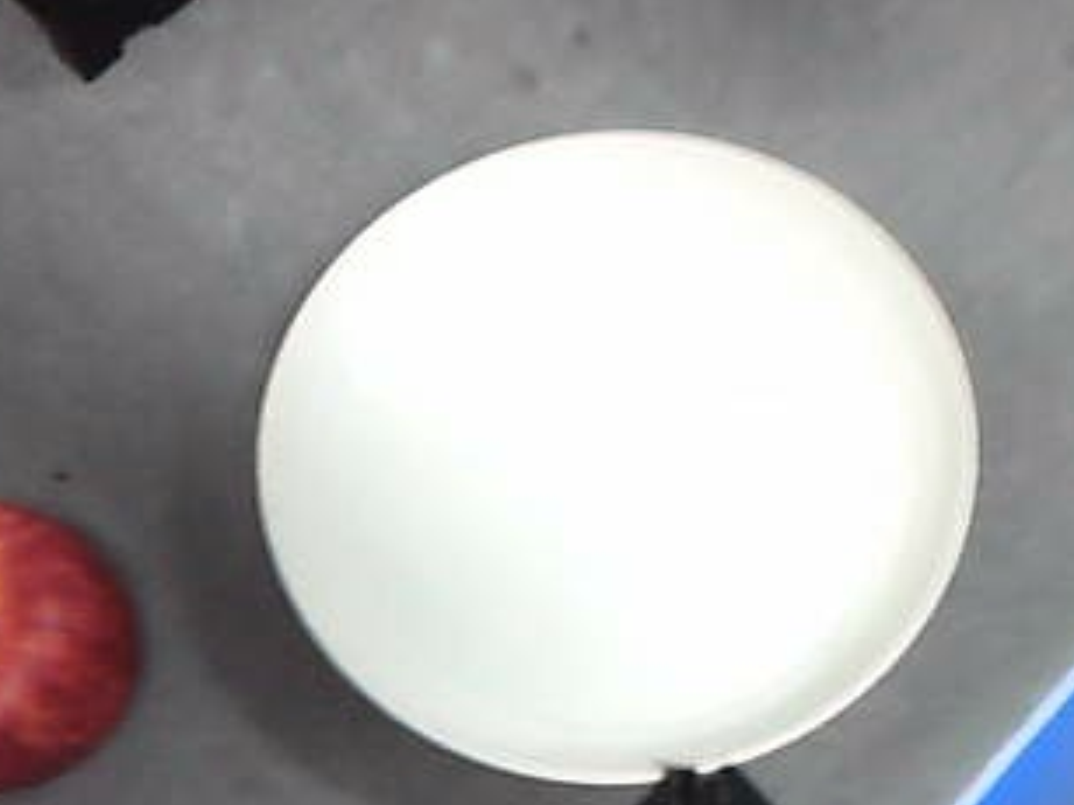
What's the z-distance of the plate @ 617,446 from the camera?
Approx. 45.8 centimeters.
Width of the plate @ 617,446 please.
Approx. 20.3 centimeters.
